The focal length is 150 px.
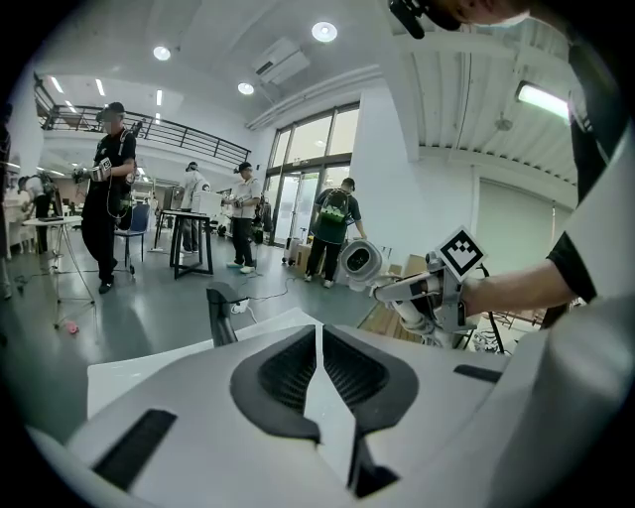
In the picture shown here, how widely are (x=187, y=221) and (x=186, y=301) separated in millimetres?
1855

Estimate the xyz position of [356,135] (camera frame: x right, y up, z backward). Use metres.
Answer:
(0.845, 2.535, -2.686)

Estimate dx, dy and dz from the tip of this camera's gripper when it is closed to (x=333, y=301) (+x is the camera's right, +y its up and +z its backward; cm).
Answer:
(19.4, -53.5, -167.1)

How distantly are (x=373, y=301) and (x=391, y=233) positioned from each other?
1.222 meters

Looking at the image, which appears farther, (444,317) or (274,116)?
(274,116)

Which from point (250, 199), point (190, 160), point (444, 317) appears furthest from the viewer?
point (190, 160)

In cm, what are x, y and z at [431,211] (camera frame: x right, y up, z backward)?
(184.5, 67.2, -205.2)

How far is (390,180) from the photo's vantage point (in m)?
2.394

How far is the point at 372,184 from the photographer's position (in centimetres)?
258.3

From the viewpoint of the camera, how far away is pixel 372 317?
1635 millimetres

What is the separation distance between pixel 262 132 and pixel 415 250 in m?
6.585

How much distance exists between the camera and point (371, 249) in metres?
0.229

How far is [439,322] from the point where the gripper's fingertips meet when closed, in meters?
0.225

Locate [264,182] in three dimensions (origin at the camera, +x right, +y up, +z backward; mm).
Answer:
(-1871, 2522, -4864)

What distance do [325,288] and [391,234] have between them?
146.2cm

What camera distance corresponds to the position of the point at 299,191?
4.001 metres

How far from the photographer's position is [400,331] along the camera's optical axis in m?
1.425

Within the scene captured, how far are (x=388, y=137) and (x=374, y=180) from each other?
0.957 m

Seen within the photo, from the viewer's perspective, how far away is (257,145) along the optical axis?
495.4 cm

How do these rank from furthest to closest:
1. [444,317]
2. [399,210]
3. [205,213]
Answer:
[399,210] > [205,213] > [444,317]

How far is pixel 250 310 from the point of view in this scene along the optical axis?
119.4 centimetres

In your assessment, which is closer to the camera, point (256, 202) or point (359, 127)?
point (256, 202)

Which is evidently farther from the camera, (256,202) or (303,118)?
(303,118)

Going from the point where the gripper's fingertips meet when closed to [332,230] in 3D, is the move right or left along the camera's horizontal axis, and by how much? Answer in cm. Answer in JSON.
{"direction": "right", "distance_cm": 20.1}

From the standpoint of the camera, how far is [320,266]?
8.693ft

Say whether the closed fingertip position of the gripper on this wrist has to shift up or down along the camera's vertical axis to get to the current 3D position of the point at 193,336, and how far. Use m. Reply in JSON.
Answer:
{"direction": "down", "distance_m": 0.489}

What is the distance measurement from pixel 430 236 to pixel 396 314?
1.353m
